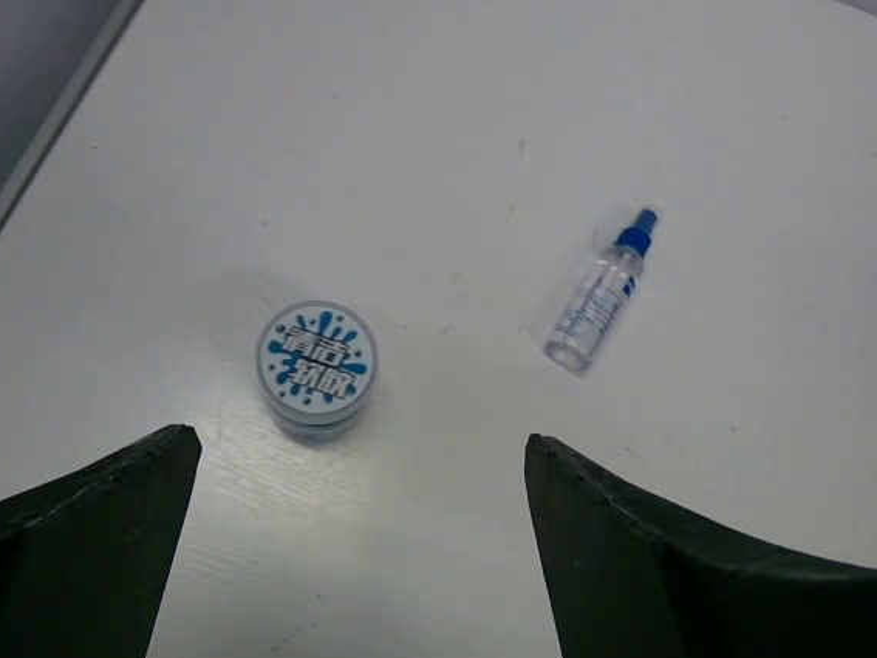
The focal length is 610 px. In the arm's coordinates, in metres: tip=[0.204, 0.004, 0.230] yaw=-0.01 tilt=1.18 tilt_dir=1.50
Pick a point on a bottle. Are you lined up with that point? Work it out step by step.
Bottle: at (593, 310)
Spot straight below the gripper: (319, 512)
Error right in the picture ~ 0.168 m
Error up in the picture ~ 0.127 m
Picture right, in the arm's axes = (cos(yaw), sin(yaw)) = (cos(-0.01), sin(-0.01)) = (1.000, -0.010)
Picture up, in the arm's axes = (-sin(yaw), cos(yaw)) = (0.010, 1.000)
Move = error right * picture right + error up * picture up = 0.168 * (1.000, -0.010) + 0.127 * (0.010, 1.000) = (0.169, 0.125) m
New position = tip + move = (0.204, 0.004) + (0.169, 0.125) = (0.373, 0.129) m
Length of the move = sqrt(0.169**2 + 0.125**2) = 0.210 m
Lined up (within 0.02 m)? 0.210 >= 0.02, so no
